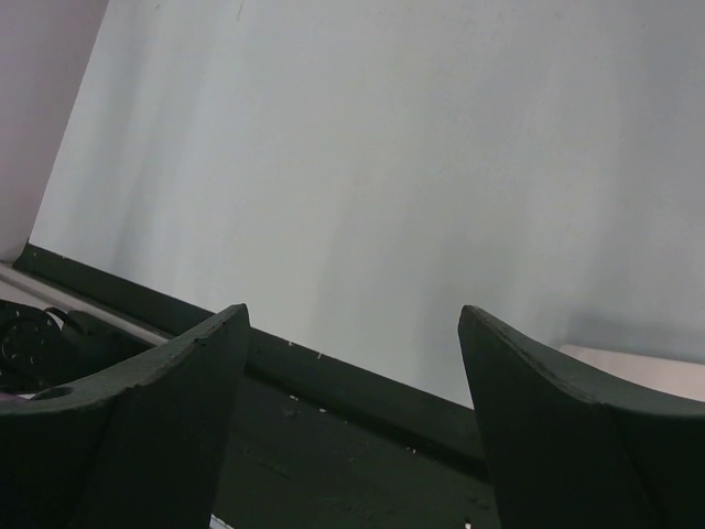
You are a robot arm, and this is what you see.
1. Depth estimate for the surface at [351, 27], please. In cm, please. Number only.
39.7
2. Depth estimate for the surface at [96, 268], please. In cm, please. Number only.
48.9
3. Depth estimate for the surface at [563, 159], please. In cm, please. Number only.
30.2
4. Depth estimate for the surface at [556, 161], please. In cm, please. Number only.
30.3
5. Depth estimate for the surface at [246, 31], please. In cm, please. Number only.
45.3
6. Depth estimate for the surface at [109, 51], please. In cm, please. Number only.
54.7
